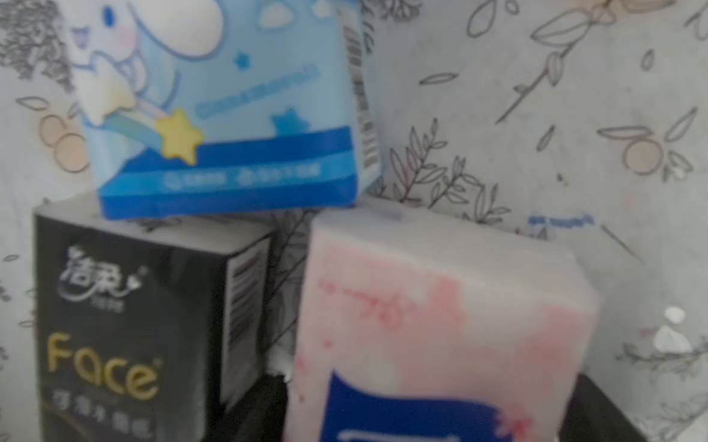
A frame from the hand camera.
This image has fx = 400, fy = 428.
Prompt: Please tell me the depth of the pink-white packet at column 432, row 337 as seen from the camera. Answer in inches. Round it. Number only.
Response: 3

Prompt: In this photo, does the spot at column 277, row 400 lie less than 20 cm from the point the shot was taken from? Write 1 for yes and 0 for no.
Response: 1

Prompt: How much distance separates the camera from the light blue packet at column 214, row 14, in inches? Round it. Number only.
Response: 3

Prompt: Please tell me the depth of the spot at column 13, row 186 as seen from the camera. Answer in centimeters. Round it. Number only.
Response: 13

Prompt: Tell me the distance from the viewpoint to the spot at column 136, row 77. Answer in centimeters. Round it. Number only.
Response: 7

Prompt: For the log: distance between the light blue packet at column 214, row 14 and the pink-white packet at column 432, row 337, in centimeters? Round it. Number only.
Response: 6

